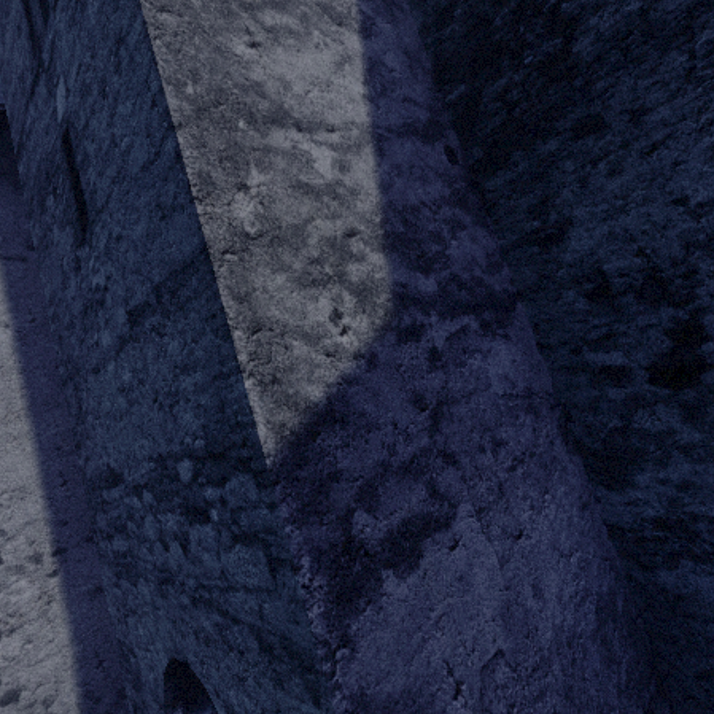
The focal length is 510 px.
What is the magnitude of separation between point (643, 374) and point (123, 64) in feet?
12.0

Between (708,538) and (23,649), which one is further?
(23,649)

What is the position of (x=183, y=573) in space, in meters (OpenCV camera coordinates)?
(-1.05, 1.29, 3.19)

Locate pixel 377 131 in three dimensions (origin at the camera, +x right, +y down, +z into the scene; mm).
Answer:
(139, -1546, 3330)

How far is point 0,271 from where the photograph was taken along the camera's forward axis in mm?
5358

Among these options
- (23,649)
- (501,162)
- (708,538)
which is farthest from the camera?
(23,649)

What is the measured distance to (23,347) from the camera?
5.37m

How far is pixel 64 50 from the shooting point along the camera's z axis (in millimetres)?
3342

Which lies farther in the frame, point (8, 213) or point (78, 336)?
point (8, 213)

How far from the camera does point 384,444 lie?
8.80 ft

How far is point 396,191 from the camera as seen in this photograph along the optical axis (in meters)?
3.29

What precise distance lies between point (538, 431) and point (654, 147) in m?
1.93

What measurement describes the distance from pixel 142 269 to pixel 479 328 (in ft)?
7.16

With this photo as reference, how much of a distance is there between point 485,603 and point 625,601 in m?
1.43

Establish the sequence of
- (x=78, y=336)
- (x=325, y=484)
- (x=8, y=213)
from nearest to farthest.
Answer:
(x=325, y=484) → (x=78, y=336) → (x=8, y=213)

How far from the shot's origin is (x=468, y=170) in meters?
3.93

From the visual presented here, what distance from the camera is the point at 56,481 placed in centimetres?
535

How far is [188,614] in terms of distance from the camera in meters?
3.24

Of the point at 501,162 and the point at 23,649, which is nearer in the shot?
the point at 501,162

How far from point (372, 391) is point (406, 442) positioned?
33 centimetres

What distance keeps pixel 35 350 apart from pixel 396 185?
4456 millimetres

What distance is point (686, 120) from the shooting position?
9.44 ft

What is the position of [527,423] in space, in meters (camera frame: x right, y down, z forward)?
(1.13, 0.43, 3.51)
